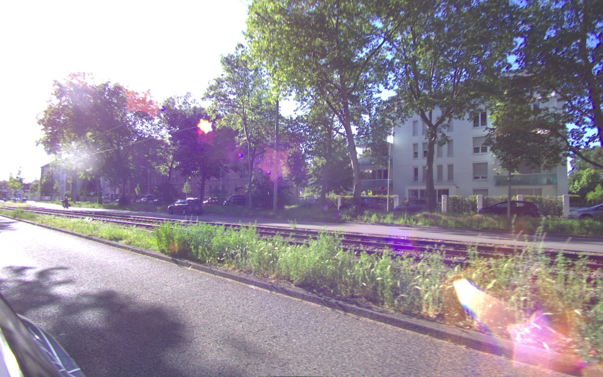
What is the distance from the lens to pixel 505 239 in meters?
11.6

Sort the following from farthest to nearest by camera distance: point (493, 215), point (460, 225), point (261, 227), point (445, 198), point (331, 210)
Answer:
point (445, 198) → point (331, 210) → point (493, 215) → point (460, 225) → point (261, 227)

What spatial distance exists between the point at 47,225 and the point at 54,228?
71.9 inches

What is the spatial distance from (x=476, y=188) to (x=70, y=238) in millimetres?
37172

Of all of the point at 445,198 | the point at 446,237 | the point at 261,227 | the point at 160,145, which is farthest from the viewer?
the point at 160,145

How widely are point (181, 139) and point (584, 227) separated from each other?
40.7 meters

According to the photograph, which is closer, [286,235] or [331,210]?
[286,235]

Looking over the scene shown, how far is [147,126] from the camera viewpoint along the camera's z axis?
44516 millimetres

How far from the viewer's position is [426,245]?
10276 millimetres

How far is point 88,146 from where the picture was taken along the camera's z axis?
51.1m

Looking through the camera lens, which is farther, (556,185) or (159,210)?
(159,210)

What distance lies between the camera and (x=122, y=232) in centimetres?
1050

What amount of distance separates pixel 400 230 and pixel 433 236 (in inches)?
108

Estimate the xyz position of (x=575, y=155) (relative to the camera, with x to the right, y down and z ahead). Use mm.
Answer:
(16825, -1876, 18936)

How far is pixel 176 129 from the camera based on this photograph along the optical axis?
41.9 meters

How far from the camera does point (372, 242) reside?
11.2 meters

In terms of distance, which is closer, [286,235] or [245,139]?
[286,235]

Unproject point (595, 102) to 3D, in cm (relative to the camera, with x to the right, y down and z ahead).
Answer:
(1713, -475, 1798)

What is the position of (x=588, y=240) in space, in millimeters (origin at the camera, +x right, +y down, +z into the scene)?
(11002, 1958, 11818)

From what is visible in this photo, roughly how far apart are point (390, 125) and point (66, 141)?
5231 cm

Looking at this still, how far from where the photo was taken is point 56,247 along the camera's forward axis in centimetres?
899

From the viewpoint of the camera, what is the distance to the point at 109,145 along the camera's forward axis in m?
50.7

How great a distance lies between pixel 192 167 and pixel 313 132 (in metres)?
17.7
